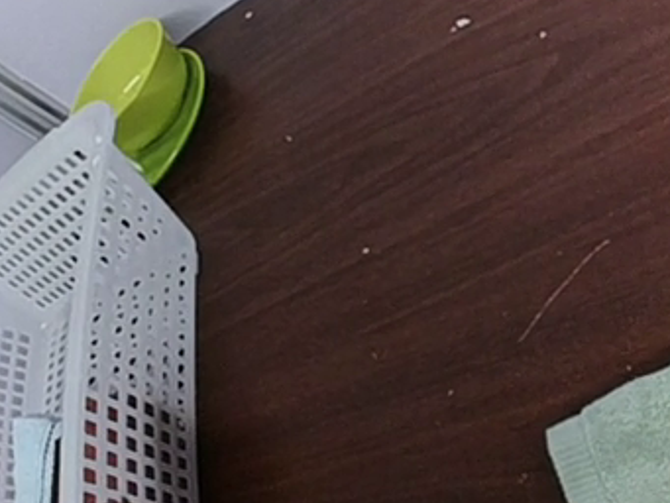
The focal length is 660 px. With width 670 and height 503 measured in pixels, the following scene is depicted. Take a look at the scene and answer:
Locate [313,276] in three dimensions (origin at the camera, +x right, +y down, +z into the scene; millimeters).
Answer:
(-11, 13, 348)

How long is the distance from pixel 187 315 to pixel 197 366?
3.0cm

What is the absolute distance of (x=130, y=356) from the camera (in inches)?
12.26

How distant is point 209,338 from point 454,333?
0.521 ft

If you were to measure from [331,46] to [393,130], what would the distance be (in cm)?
10.1

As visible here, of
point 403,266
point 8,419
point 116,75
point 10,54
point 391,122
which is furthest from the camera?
point 10,54

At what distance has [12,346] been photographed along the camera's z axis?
0.483 m

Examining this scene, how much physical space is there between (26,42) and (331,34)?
0.319 meters

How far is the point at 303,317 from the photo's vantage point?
13.43 inches

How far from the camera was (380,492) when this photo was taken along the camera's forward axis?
10.84 inches

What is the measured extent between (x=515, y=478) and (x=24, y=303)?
40.7 centimetres

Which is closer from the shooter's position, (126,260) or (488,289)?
(488,289)

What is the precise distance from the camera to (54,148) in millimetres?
375

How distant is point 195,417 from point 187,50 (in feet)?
1.073

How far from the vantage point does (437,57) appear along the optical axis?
0.357 meters

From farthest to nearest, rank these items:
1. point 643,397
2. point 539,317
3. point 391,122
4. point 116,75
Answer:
point 116,75 → point 391,122 → point 539,317 → point 643,397

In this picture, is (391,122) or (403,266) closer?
(403,266)

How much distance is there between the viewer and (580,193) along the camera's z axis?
27.1cm

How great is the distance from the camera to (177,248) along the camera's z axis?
39.0 centimetres

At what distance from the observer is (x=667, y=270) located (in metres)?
0.235

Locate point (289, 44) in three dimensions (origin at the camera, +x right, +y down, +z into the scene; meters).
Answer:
(-0.033, -0.145, 0.451)

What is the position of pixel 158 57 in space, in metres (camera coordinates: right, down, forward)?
(-0.129, -0.136, 0.449)

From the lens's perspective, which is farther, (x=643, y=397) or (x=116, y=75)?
(x=116, y=75)
